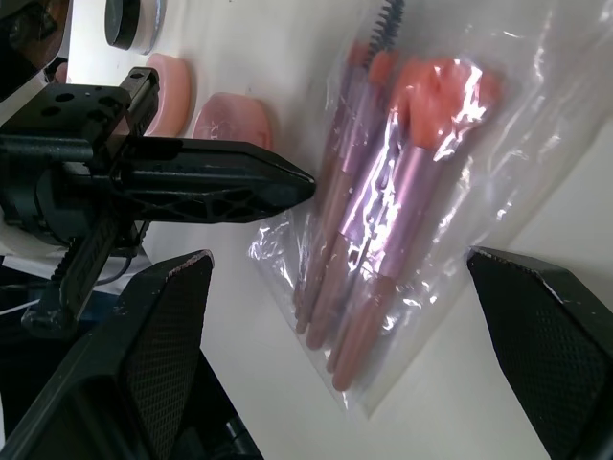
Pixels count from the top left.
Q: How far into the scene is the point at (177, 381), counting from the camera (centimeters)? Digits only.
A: 7.3
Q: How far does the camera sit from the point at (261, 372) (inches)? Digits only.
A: 6.9
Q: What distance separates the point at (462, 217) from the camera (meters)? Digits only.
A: 0.100
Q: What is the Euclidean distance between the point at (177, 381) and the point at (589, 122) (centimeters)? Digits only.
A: 10.0
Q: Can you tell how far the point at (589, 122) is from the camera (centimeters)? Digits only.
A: 7.9
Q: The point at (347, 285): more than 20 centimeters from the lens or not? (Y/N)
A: N
